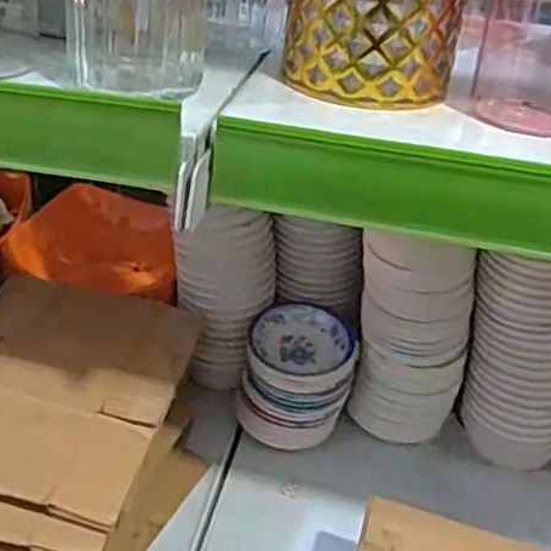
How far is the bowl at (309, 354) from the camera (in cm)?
65.9
